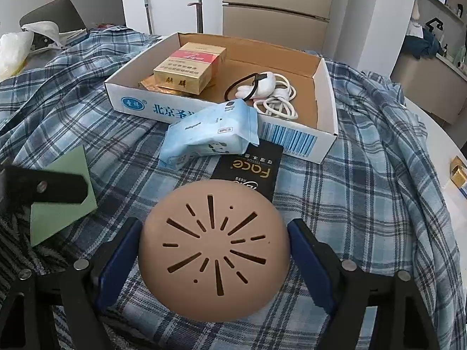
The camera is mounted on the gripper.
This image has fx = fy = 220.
How far does the camera sit from the plaid cloth (cm)? Roughly is fine.
Answer: 16 centimetres
How long is the blue tissue pack at pixel [224, 128] at its longest point (cm)? Roughly is fine.
Answer: 8 centimetres
dist the cardboard box at pixel [309, 137] to the plaid cloth at pixel [373, 199] (cm)? Roughly is fine.
Answer: 9 centimetres
